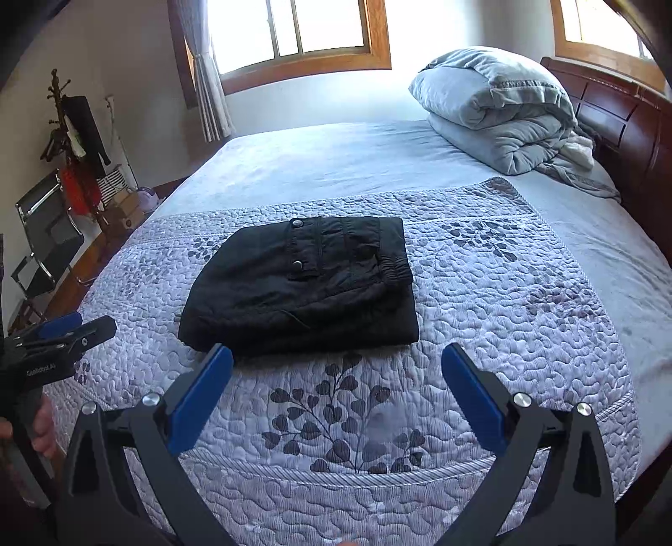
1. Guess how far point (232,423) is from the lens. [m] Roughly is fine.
The camera is 0.28 meters from point (232,423).
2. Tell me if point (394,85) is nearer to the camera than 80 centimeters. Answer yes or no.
No.
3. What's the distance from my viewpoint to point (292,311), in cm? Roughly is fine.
It's roughly 31 centimeters from the lens.
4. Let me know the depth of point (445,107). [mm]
Close to 808 millimeters.
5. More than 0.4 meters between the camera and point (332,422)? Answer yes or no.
No.
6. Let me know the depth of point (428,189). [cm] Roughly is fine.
That's 67 centimeters.
